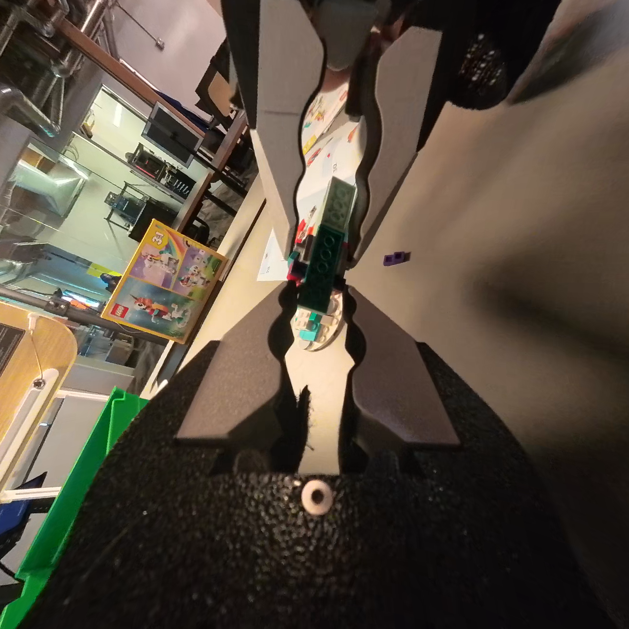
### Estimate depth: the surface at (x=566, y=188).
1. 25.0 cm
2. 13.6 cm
2

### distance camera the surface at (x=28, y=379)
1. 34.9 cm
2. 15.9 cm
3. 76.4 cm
1

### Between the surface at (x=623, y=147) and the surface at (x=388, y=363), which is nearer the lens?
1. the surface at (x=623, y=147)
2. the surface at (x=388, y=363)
2

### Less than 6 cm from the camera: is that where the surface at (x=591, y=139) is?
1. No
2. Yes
1

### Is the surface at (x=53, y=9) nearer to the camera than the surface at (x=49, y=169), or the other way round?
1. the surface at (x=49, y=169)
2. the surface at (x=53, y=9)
2

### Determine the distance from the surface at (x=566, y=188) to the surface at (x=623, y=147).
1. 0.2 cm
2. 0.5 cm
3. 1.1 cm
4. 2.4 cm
4

